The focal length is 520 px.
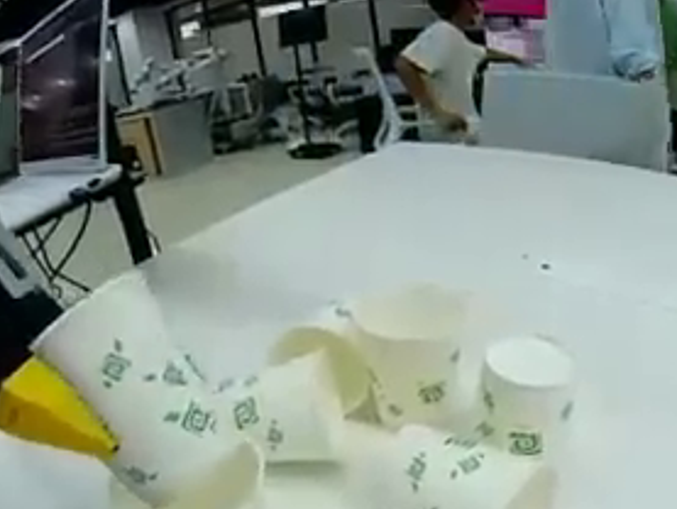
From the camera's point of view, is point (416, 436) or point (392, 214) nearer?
point (416, 436)

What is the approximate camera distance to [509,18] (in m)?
2.614

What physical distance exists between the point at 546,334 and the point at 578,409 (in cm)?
10.6

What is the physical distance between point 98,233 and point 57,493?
3.424 m

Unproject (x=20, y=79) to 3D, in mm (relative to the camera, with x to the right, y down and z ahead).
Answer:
(-520, -320, 716)

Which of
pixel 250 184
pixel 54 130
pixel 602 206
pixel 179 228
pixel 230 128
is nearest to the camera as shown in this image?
pixel 54 130

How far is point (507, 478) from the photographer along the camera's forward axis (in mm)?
214

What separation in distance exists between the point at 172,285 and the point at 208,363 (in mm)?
211

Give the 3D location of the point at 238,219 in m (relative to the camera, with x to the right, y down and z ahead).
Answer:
(-0.165, -0.061, 0.845)

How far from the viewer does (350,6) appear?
4985 millimetres

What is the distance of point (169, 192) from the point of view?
410.7 cm

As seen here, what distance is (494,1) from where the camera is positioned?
2.521 meters

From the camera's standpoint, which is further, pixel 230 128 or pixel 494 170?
pixel 230 128

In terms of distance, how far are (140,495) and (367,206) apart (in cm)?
67.5

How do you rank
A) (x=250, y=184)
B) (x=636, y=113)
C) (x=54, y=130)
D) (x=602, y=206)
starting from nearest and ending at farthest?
1. (x=54, y=130)
2. (x=602, y=206)
3. (x=636, y=113)
4. (x=250, y=184)

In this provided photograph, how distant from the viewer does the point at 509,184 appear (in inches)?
34.31

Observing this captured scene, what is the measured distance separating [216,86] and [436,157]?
457.9cm

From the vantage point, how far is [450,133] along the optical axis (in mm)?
2075

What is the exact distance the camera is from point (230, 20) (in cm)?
531.5

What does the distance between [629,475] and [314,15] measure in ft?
14.329

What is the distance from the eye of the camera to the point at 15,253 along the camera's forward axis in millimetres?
196

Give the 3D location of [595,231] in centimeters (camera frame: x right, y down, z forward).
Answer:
(35.5, -4.3, 65.2)
